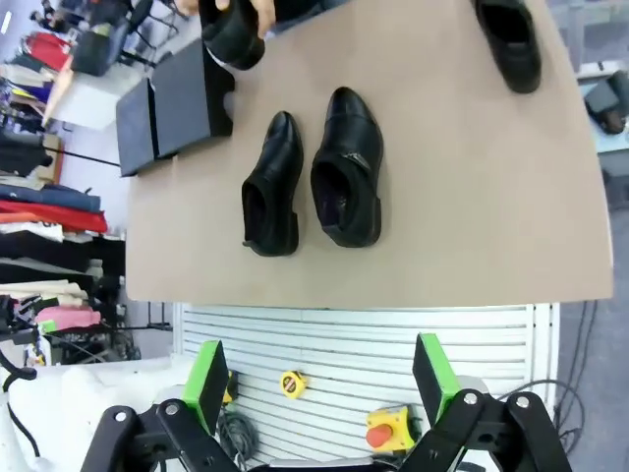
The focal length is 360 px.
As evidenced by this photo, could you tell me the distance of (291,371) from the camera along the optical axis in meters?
0.773

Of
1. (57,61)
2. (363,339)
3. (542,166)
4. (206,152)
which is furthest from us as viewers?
(57,61)

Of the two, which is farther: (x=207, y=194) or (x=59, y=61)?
(x=59, y=61)

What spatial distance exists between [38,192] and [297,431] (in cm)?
163.4

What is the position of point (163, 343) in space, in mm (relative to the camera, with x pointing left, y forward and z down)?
(1176, 2562, 781)

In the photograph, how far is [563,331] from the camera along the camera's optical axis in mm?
1066

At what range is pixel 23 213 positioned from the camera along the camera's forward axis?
130.0 centimetres

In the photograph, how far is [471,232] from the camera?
1.516 feet

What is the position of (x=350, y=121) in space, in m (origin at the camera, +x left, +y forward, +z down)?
(-0.057, 0.534, -0.190)

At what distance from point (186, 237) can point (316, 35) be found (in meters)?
0.554

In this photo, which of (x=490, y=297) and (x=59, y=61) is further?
(x=59, y=61)

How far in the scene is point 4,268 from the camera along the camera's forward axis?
127.4 cm

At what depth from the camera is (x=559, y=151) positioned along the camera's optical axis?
391mm

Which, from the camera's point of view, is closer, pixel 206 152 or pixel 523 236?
pixel 523 236

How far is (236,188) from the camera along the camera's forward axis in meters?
0.746

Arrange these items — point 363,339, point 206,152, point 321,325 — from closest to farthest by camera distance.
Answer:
1. point 363,339
2. point 321,325
3. point 206,152

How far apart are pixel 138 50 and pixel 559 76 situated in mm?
3684

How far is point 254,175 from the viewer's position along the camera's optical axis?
579mm

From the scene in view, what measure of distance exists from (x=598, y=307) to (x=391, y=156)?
3.538ft

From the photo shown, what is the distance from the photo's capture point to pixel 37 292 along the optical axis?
4.646 feet

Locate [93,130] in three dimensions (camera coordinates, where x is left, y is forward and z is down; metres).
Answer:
(2.752, 3.729, -1.419)

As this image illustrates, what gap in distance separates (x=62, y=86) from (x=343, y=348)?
3.465 metres

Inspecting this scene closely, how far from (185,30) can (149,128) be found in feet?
7.663
